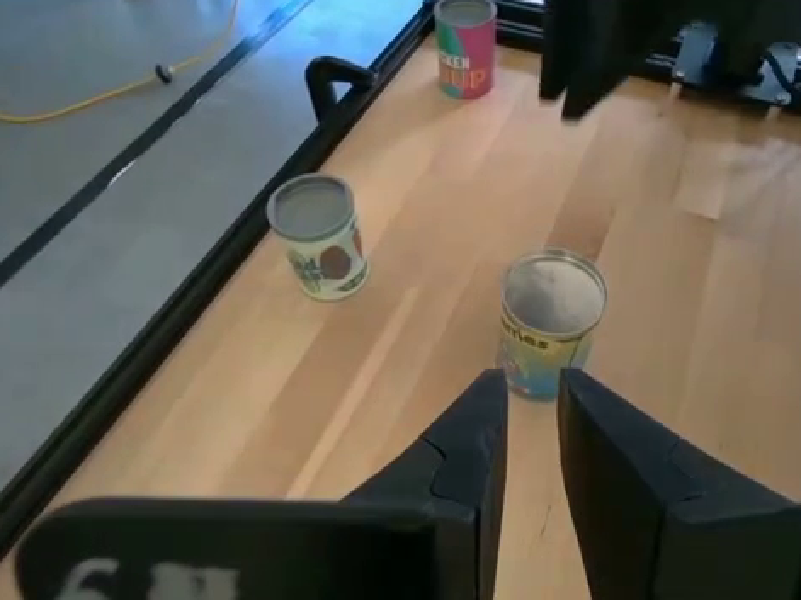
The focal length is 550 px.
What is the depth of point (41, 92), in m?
2.069
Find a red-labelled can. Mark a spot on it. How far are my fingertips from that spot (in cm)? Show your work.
Where the fingertips would meet: at (528, 396), depth: about 11.0 cm
Red-labelled can: at (465, 46), depth: about 57.1 cm
Ahead = object depth - fingertip depth = 57.1 - 11.0 = 46.1 cm
Right of the fingertips: about -2.3 cm
Down from the fingertips: about -28.3 cm
Distance = sqrt(ahead^2 + right^2 + down^2) = sqrt(46.1^2 + (-2.3)^2 + (-28.3)^2) = 54.1 cm
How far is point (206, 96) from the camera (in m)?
2.059
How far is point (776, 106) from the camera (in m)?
0.584
